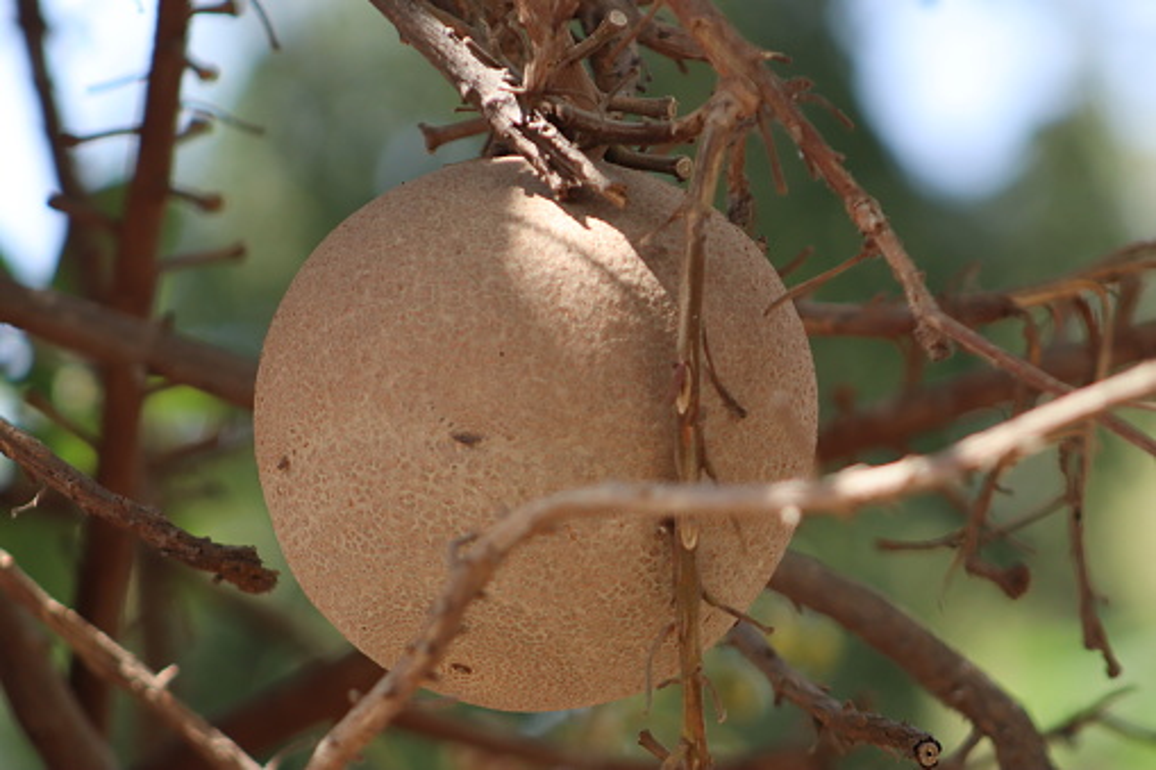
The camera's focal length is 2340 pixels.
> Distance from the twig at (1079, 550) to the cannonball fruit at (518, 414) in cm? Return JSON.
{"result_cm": 27.3}
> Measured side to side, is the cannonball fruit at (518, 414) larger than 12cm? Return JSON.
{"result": true}
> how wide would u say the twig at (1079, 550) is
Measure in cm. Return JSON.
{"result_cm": 0.5}
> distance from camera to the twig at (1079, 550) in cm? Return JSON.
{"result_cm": 86.7}
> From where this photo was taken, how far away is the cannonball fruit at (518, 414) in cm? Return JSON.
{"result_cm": 69.4}
